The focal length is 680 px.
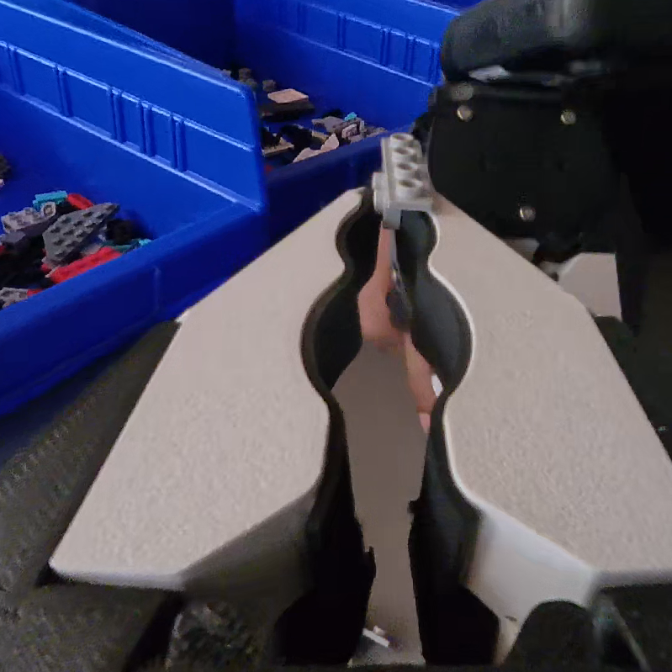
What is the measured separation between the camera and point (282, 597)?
7.7cm

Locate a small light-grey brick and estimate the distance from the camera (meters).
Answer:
(403,178), 0.125 meters

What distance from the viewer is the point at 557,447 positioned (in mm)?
76

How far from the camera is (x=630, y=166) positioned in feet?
1.219

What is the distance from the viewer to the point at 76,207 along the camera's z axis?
0.383 m
